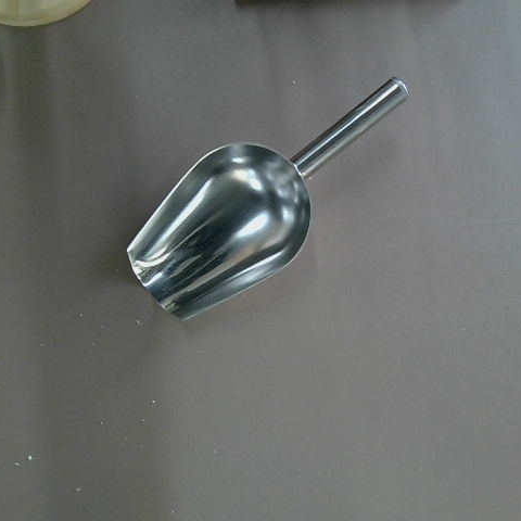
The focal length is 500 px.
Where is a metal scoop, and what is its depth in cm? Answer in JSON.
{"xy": [231, 225], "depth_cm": 36.5}
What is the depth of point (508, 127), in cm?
41.0
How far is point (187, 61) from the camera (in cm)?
39.3
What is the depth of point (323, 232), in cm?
39.9
